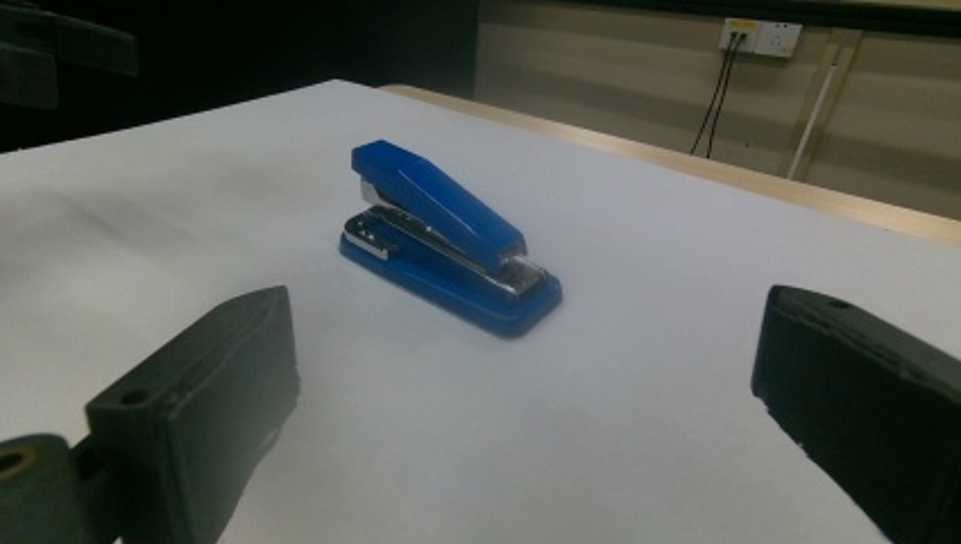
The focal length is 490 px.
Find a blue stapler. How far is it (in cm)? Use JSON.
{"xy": [429, 236], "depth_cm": 26.6}
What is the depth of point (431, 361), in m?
0.222
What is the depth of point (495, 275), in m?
0.242
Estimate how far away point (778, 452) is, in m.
0.184
